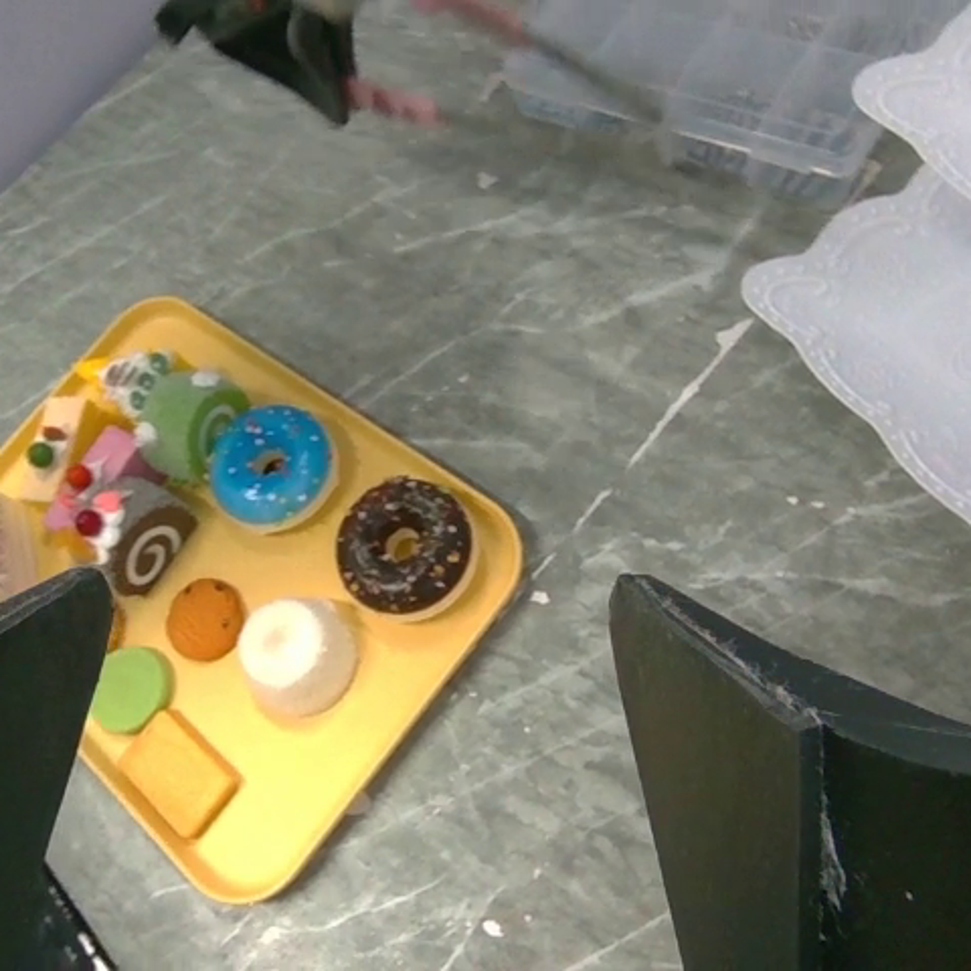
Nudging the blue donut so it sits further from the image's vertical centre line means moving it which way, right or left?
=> left
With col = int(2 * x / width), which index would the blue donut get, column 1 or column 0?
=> column 0
